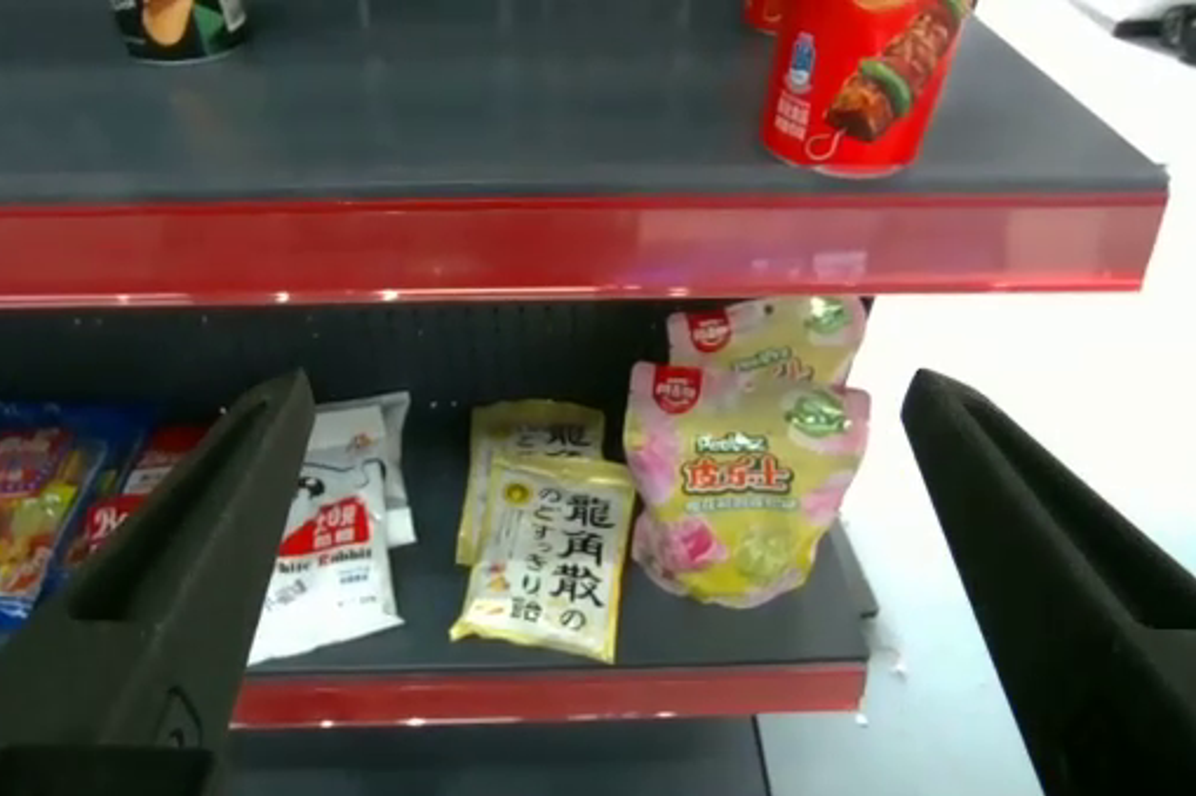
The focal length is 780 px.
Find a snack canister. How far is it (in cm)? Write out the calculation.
Position in the image: (863, 55)
Edges: (773, 61), (939, 94)
Size in pixels = sqrt((939 - 773)^2 + (94 - 61)^2) = 169 px
Real size: about 6.2 cm
Distance = focal length * real size / size in pixels = 780 * 6.2 / 169 = 28.6 cm
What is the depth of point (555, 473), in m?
0.709
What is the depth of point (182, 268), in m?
0.305
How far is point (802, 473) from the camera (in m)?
0.560
